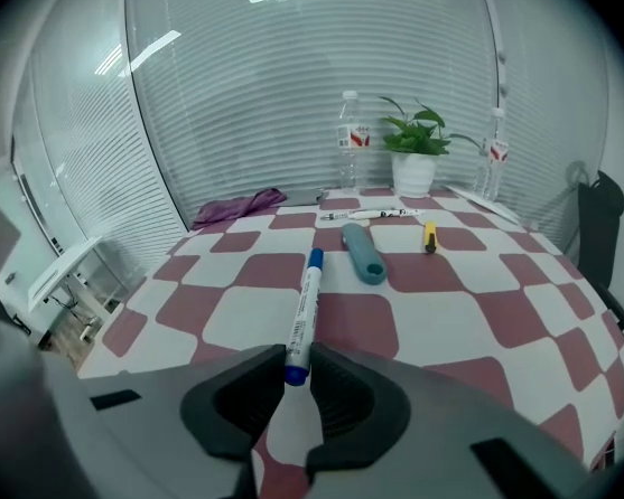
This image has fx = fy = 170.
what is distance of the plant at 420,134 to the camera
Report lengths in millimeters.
267 mm

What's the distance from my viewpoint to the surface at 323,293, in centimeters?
16.6 cm

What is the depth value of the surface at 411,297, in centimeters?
14.9 cm

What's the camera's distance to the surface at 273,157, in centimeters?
45.1 cm

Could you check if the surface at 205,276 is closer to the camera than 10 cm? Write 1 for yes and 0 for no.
0

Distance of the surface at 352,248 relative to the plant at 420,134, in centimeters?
28.5 cm

